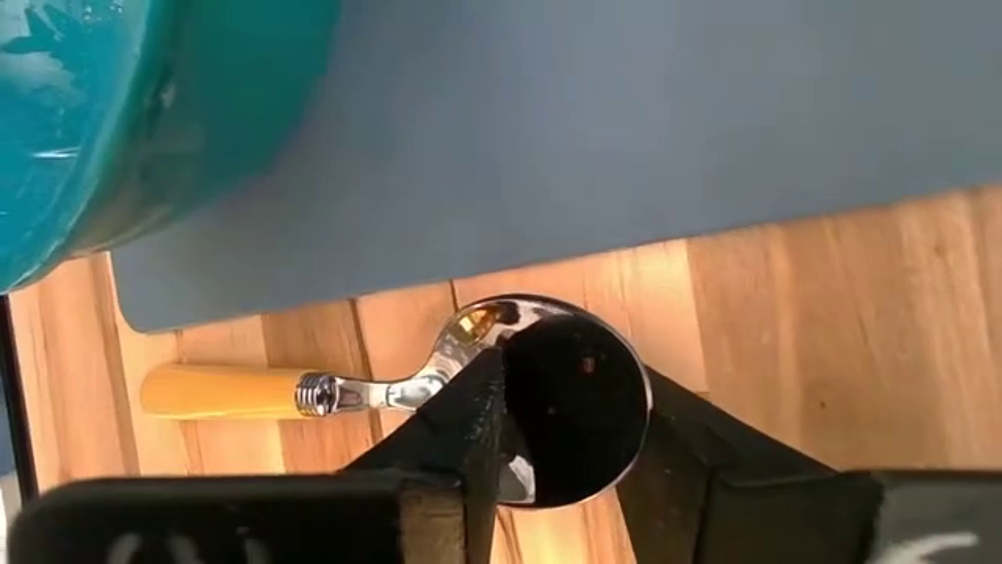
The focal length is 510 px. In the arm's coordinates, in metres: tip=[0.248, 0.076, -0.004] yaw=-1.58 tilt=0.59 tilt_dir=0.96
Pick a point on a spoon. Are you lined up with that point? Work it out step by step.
Spoon: pixel (396, 389)
Where the gripper would land: (558, 370)
Offset right in the picture ≈ -0.047 m
Offset up in the picture ≈ -0.010 m
Picture right, in the arm's axes = (cos(yaw), sin(yaw)) = (cos(-1.58), sin(-1.58)) = (-0.009, -1.000)
Picture up, in the arm's axes = (-sin(yaw), cos(yaw)) = (1.000, -0.009)
Move = offset right * picture right + offset up * picture up = -0.047 * (-0.009, -1.000) + (-0.010) * (1.000, -0.009) = (-0.010, 0.047) m
Target = tip + move = (0.248, 0.076) + (-0.010, 0.047) = (0.238, 0.123) m
Distance to move = sqrt((-0.010)^2 + 0.047^2) = 0.048 m
Lined up (within 0.02 m)? 0.048 >= 0.02, so no
